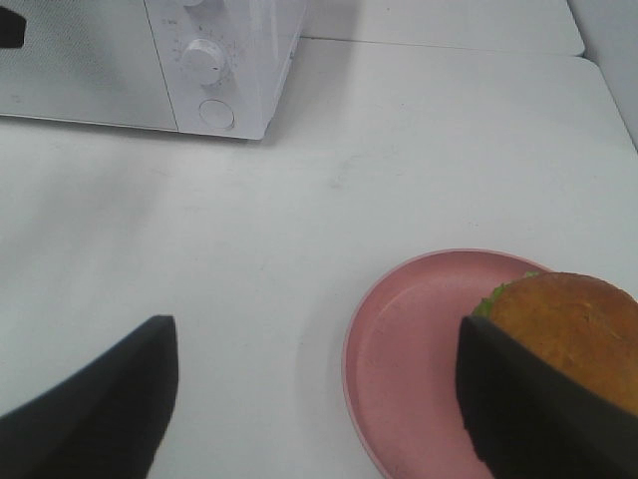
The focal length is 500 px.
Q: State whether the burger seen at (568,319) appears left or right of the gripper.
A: Right
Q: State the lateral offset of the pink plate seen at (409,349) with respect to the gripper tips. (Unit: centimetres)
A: Right by 7.1 centimetres
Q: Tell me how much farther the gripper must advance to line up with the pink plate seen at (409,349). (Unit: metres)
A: 0.206 metres
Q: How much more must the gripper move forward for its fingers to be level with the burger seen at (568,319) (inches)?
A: 5.7 inches
